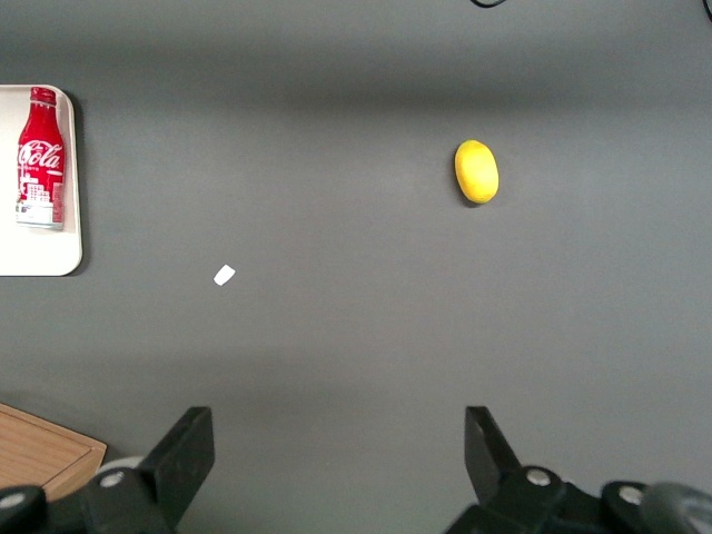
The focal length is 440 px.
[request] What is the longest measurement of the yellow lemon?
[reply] ~2.9 in
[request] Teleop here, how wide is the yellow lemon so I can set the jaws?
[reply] ~1.9 in
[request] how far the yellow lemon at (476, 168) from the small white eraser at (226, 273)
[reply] ~13.5 in
